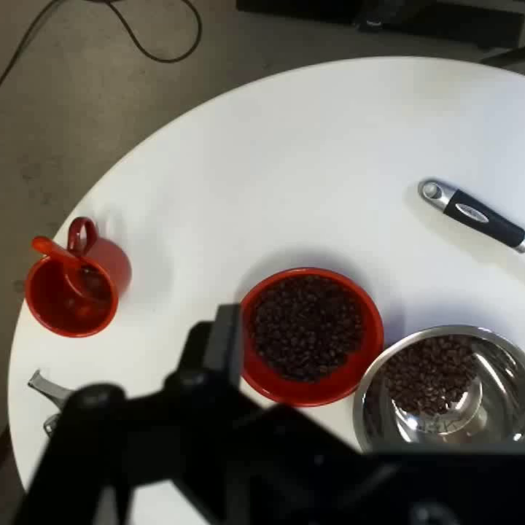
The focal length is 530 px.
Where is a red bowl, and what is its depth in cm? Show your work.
Position in the image: (303, 391)
Edges: (311, 268), (314, 406)
Apparent span = √((314 - 311)² + (406 - 268)²) = 138 px
Physical span ≈ 15.3 cm
Distance = focal length × physical span / apparent span = 530 × 15.3 / 138 = 58.8 cm
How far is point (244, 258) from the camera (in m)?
0.59
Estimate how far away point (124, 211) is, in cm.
58.6
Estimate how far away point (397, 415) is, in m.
0.63
